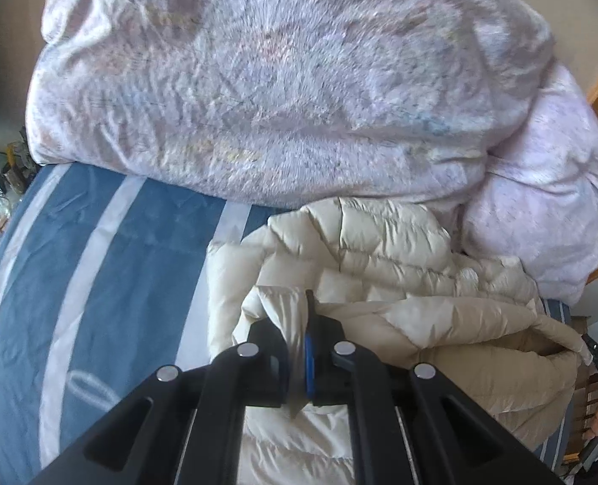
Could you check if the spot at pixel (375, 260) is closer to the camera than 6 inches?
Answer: No.
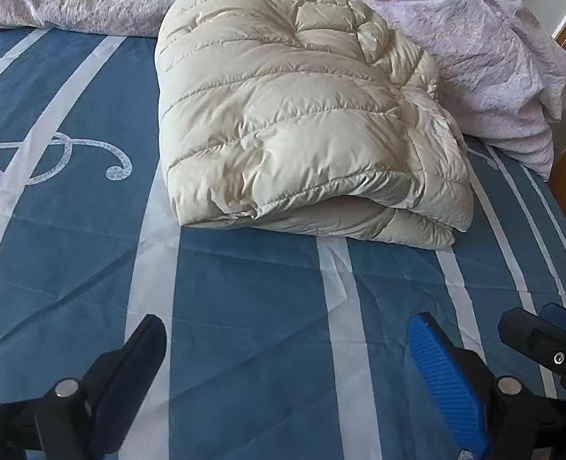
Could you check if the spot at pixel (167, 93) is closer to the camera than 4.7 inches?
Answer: No.
